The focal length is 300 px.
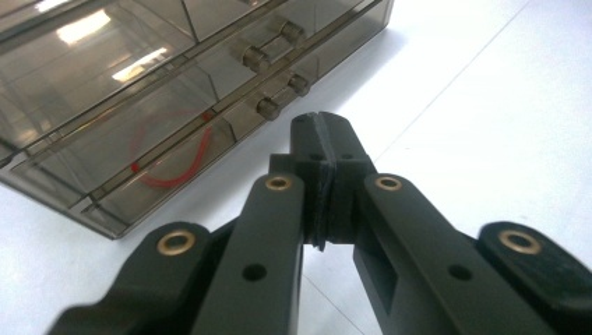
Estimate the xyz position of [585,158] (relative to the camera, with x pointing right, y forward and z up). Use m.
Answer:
(0.163, 0.170, 0.005)

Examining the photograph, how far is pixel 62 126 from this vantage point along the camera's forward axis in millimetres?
102

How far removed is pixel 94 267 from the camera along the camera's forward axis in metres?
0.149

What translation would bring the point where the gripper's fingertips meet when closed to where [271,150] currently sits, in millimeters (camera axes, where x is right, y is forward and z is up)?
(-19, 72, 6)

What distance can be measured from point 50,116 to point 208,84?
61 millimetres

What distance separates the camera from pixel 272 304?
1.87 inches

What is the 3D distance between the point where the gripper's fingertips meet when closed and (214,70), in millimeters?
63

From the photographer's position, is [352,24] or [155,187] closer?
[155,187]

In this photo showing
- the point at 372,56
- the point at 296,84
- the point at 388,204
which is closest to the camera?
the point at 388,204

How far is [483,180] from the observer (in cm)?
16.5

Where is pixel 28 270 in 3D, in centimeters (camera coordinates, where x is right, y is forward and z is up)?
(-13.2, 14.9, -5.1)

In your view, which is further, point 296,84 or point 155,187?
point 296,84

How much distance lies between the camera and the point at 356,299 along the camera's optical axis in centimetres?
13.8

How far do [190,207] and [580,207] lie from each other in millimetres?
204

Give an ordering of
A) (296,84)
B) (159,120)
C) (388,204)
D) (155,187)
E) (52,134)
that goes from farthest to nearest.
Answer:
(296,84), (155,187), (159,120), (52,134), (388,204)

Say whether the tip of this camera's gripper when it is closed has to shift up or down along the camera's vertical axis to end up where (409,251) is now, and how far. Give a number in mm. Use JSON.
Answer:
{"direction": "down", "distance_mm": 21}

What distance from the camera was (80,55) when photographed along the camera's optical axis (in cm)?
9.3

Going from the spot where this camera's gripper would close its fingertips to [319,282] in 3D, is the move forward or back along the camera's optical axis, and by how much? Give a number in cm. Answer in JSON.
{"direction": "forward", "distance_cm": 3.4}

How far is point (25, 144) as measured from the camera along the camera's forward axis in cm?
9.7

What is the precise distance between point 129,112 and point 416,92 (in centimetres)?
16.7

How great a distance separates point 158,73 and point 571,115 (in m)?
0.233

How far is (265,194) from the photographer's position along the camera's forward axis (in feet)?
0.246

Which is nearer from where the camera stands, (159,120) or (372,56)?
(159,120)

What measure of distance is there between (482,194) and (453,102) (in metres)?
0.065

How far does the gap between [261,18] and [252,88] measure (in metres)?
0.036

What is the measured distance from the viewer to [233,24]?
128 mm

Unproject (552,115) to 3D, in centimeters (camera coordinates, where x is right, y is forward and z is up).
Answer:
(15.8, 18.6, 3.2)
